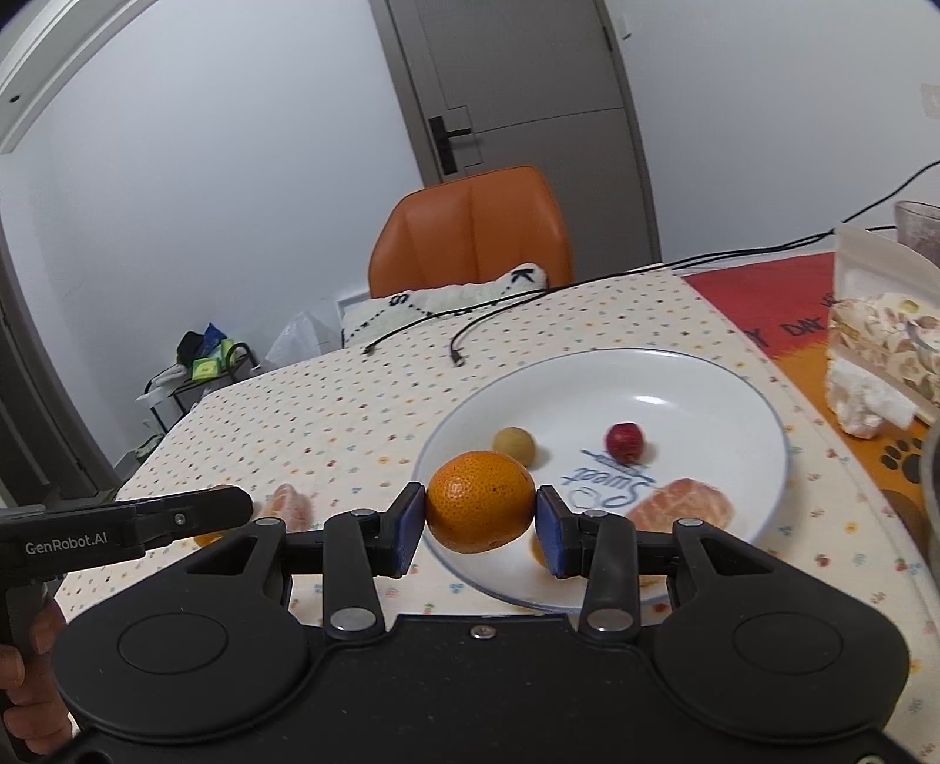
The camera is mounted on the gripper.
line length the plate at pixel <705, 377> to the small red fruit at pixel <624, 441> ... 0.073 m
the small red fruit at pixel <624, 441>_width ... 0.024 m
